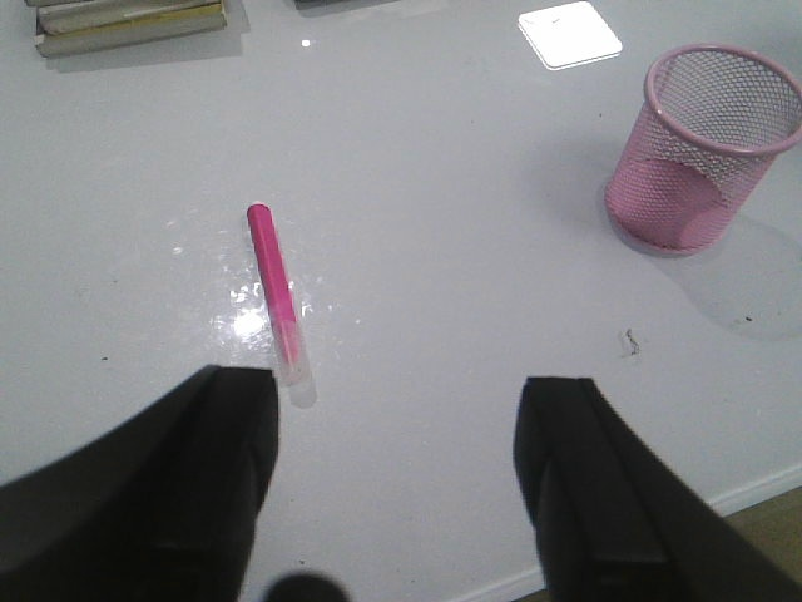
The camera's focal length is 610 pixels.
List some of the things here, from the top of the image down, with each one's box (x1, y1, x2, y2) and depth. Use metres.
- book: [35, 1, 227, 58]; 0.529 m
- white square paper: [519, 1, 623, 70]; 0.533 m
- pink mesh pen holder: [605, 45, 802, 255]; 0.398 m
- pink marker: [247, 203, 315, 406]; 0.363 m
- black object: [0, 366, 278, 602]; 0.080 m
- black object: [515, 378, 802, 602]; 0.077 m

